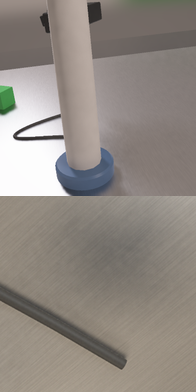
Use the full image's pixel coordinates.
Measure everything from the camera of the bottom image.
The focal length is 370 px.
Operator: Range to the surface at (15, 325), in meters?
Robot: 0.198 meters
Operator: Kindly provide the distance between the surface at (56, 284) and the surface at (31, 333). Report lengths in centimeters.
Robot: 3.0 centimeters
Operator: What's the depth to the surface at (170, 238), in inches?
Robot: 7.3 inches
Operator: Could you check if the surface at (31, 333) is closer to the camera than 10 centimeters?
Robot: No
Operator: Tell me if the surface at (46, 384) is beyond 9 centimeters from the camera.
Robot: Yes
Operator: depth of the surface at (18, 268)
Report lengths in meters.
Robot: 0.191 meters
